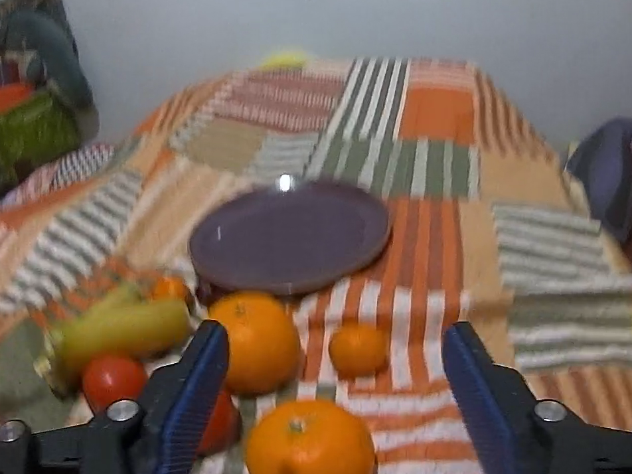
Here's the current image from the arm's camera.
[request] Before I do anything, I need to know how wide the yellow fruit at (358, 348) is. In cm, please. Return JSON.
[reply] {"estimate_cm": 3.8}
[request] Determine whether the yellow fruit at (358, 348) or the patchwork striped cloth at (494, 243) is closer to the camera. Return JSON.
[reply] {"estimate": "yellow fruit"}
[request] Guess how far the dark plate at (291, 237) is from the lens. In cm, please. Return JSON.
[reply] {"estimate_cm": 38.9}
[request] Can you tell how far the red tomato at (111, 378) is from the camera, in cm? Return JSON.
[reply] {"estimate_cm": 21.1}
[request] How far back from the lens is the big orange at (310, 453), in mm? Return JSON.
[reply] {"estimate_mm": 166}
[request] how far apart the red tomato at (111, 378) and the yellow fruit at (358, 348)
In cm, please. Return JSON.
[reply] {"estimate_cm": 15.5}
